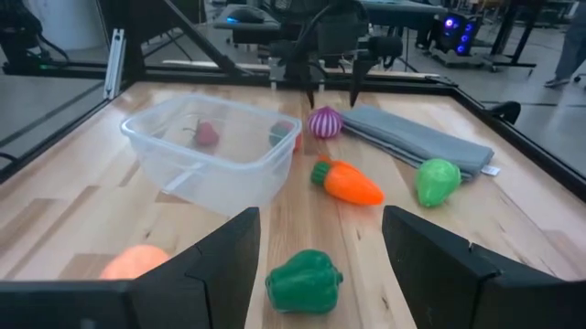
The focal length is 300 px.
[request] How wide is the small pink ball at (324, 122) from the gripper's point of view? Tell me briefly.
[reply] Best guess: 4.9 centimetres.
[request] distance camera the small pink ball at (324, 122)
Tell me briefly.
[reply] Roughly 46.8 centimetres from the viewpoint.
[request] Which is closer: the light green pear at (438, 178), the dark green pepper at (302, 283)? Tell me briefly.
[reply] The dark green pepper, I think.
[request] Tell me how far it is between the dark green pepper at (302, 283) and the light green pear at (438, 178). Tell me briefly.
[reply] 21.7 centimetres
